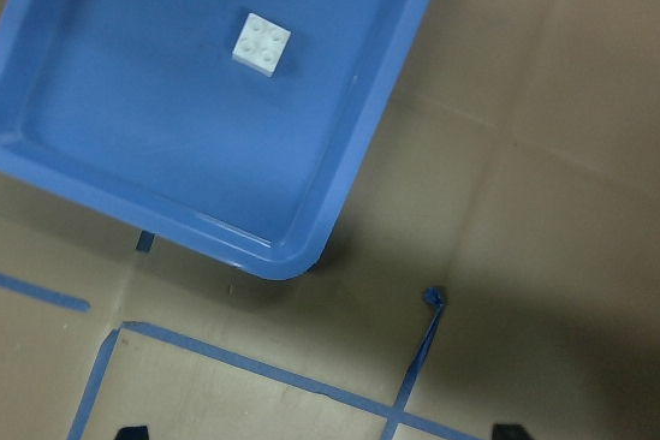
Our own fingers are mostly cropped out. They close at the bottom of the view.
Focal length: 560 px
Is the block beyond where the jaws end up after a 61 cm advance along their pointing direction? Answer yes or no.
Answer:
No
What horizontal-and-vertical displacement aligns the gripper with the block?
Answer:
2.7 cm to the left, 16.5 cm up
